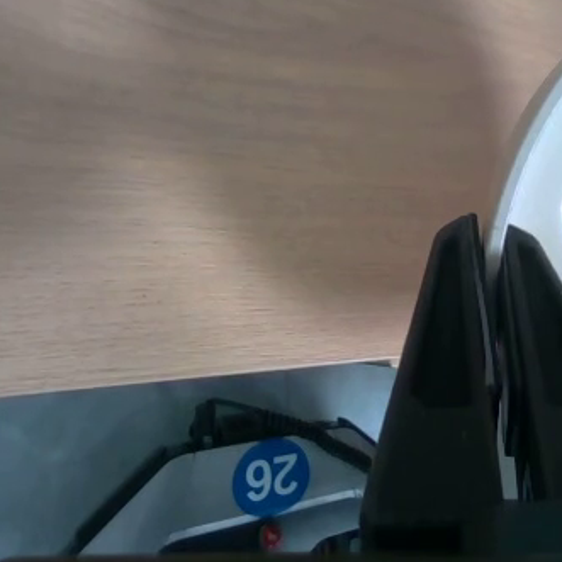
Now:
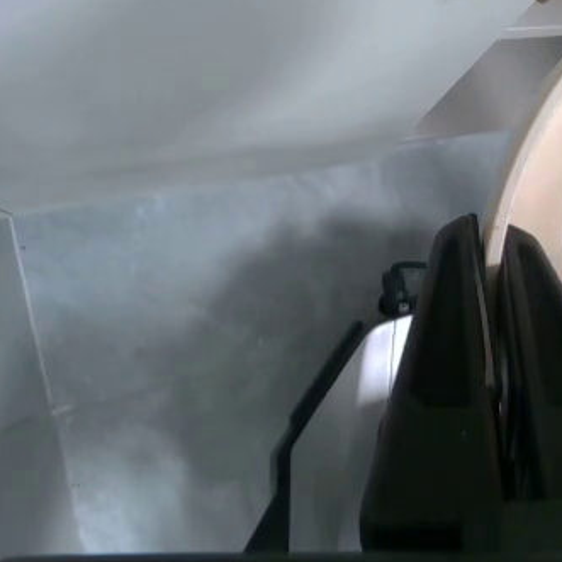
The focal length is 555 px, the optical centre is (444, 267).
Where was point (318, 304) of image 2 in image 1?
[138, 429]
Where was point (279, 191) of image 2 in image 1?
hidden
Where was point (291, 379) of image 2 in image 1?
[94, 500]
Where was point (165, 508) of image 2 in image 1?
out of view
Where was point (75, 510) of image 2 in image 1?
out of view
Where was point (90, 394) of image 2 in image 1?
out of view
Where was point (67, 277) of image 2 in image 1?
out of view
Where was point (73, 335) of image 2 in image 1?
out of view
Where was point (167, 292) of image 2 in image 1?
out of view
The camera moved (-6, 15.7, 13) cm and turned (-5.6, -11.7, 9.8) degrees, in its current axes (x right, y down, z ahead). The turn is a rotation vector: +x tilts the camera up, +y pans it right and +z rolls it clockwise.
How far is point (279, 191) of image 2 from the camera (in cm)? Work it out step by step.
Same point in image 1: hidden, so can't triangulate
Estimated depth ≈ 71.4 cm
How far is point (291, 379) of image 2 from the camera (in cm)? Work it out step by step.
Same point in image 1: (94, 500)
Lens distortion: too large to triangulate
Estimated depth ≈ 72.2 cm
